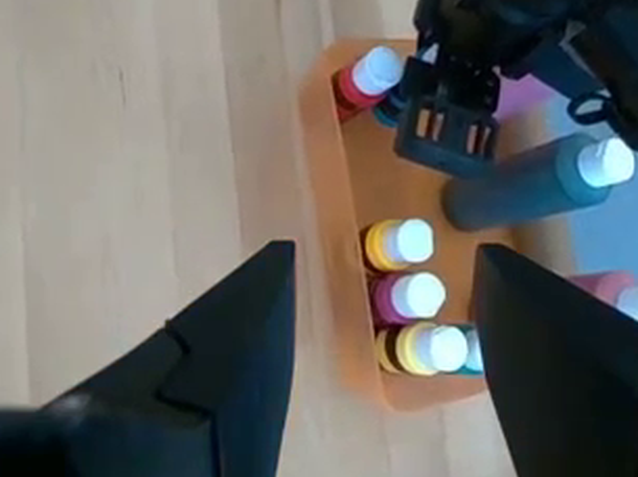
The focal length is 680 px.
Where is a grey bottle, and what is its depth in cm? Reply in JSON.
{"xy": [553, 176], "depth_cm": 44.5}
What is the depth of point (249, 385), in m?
0.070
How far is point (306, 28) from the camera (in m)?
0.541
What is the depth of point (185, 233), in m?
0.463
